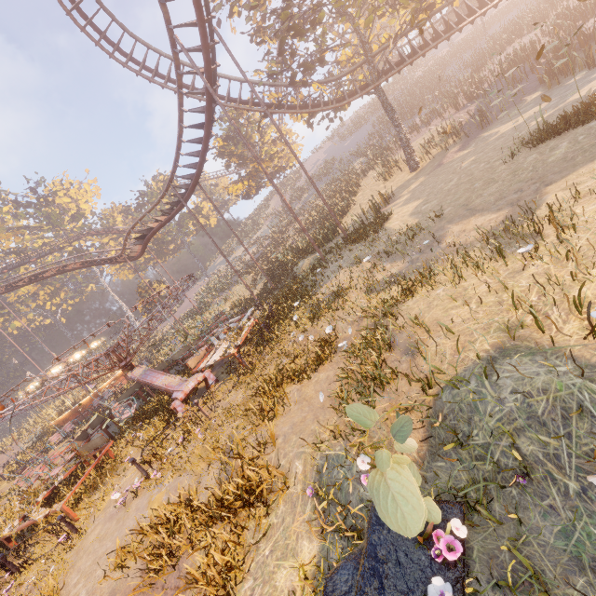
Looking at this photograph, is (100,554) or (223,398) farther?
(223,398)

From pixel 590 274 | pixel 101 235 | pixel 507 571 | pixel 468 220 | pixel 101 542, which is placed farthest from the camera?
pixel 101 235

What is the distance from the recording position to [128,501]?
743 cm

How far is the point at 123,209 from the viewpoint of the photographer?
2458 inches

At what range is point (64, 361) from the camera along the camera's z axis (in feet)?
92.3

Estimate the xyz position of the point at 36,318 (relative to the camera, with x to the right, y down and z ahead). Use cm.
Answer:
(-6563, 503, 7488)

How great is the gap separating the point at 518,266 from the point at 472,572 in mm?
4267

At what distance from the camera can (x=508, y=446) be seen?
304cm

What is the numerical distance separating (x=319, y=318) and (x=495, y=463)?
7.09 meters

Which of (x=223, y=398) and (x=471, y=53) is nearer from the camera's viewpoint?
(x=223, y=398)

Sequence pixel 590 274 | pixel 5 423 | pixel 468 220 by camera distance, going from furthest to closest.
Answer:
pixel 5 423 → pixel 468 220 → pixel 590 274

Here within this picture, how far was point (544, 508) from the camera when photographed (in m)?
2.86

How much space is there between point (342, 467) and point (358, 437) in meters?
0.50

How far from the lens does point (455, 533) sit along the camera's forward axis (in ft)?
8.81

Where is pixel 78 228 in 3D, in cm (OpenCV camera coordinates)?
(-4239, -1341, 5759)

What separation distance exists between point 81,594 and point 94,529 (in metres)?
2.07

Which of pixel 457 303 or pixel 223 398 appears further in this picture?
pixel 223 398

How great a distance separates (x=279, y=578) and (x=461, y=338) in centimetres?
398

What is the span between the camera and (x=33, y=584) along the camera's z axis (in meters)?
6.80

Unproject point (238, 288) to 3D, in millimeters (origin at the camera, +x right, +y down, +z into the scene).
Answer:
(-7051, -1166, 35531)

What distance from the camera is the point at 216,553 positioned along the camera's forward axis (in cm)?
427

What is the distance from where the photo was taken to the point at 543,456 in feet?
9.35

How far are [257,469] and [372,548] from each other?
8.60 feet
